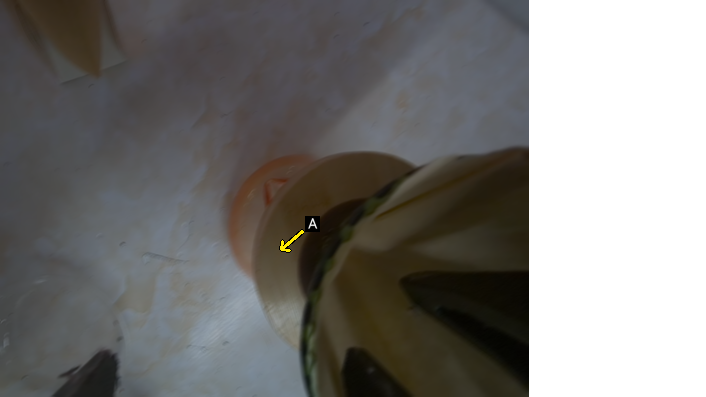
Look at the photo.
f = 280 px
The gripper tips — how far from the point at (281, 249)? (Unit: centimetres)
5.6 centimeters

